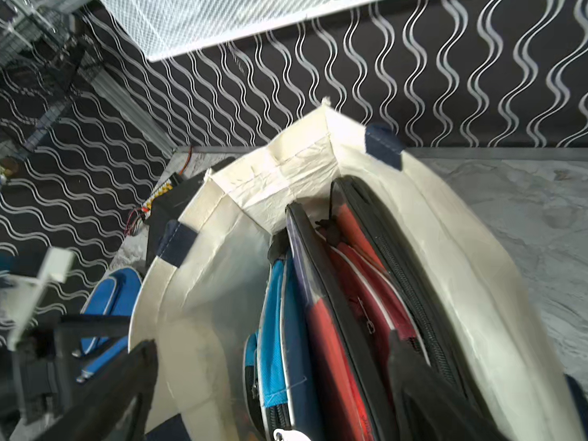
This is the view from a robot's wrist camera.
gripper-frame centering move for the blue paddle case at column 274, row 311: Left: 4 millimetres and down: 112 millimetres.
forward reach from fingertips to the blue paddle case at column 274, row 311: 127 millimetres.
